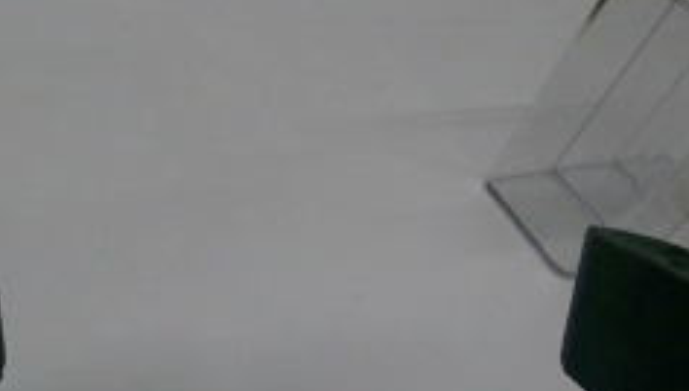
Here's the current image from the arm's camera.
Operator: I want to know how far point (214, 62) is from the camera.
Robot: 31 centimetres, roughly.
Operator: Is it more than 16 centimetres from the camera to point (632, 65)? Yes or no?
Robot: yes
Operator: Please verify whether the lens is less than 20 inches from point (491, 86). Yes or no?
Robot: yes
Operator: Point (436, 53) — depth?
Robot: I'd estimate 37 centimetres.
